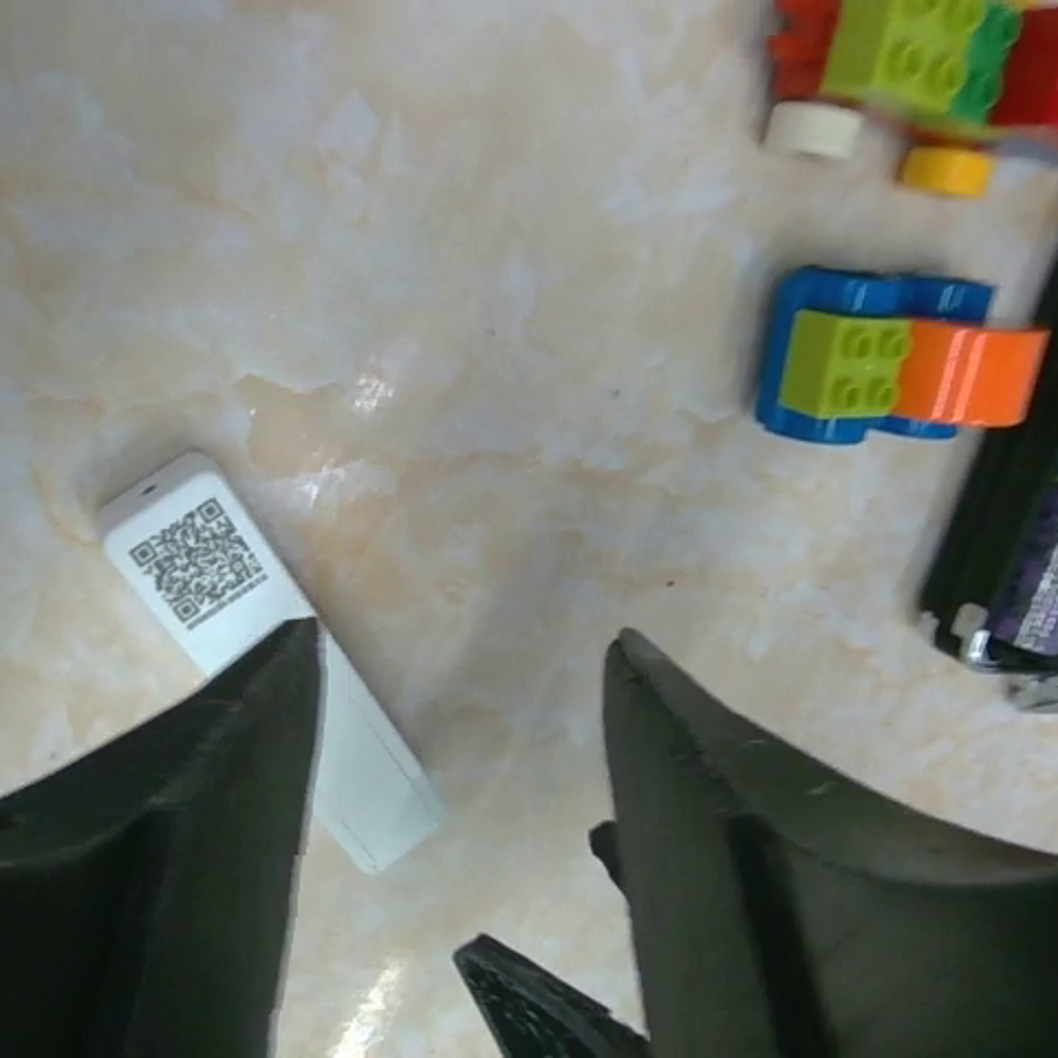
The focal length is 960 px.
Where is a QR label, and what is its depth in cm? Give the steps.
Location: (195, 556)
Opposite edges: (170, 522), (227, 605)
Span in the image = √((227 - 170)² + (605 - 522)²) = 101 px
True span ≈ 2.8 cm
Distance from the camera = focal length × true span / span in the image = 960 × 2.8 / 101 = 26.6 cm
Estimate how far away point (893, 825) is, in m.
0.077
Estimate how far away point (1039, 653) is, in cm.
39.8
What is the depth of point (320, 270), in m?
0.255
